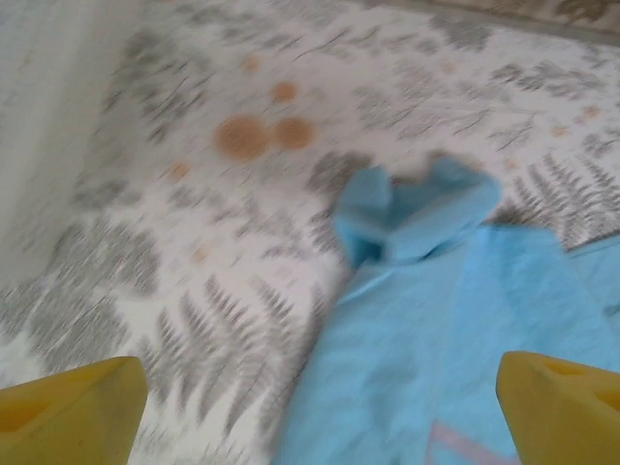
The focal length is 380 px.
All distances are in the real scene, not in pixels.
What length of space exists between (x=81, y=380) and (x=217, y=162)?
0.224 m

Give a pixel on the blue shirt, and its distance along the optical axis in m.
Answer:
[455,329], 0.265 m

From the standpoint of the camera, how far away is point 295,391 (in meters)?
0.241

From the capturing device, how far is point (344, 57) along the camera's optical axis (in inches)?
12.60

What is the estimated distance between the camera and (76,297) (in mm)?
248

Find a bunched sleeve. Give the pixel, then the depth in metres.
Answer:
[417,208], 0.266 metres

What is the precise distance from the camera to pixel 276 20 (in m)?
0.324

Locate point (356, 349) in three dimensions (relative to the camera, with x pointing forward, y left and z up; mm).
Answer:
(240, -27, -74)

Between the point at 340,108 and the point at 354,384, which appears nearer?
the point at 354,384

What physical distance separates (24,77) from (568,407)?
1.239ft

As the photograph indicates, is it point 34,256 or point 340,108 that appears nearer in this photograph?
point 34,256

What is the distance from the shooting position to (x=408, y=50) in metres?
0.328

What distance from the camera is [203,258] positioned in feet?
0.864

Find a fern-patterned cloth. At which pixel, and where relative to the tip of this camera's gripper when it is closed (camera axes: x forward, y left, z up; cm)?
(194, 291), offset (16.3, 8.3, -0.5)

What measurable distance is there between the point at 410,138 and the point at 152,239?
21.2cm

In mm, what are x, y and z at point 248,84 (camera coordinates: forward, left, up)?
(304, 52, 120)

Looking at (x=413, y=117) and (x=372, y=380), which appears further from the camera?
(x=413, y=117)

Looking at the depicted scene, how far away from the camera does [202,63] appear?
0.306m

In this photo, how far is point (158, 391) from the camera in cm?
23.8

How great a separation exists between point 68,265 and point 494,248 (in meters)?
0.305
